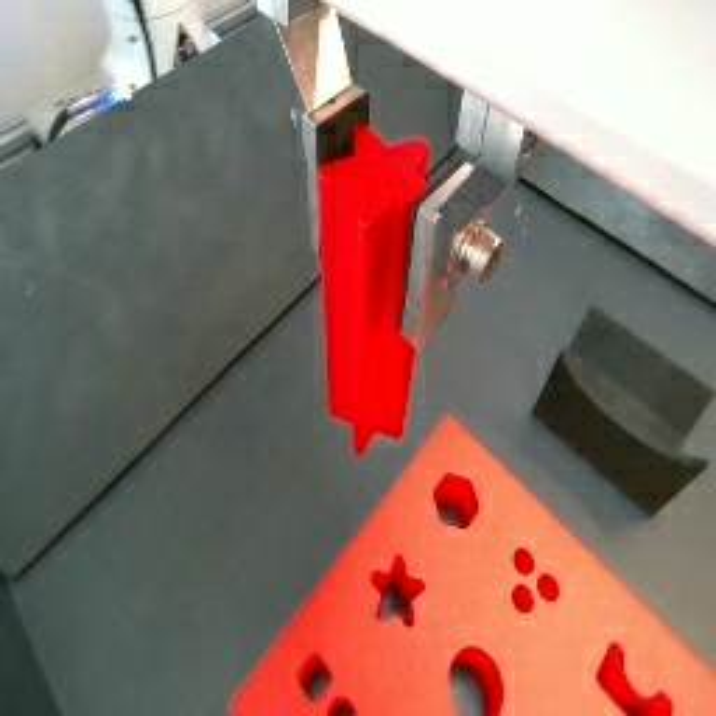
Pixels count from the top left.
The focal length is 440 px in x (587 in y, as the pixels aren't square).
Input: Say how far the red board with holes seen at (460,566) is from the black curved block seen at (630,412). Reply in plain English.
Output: Just about 23.3 cm.
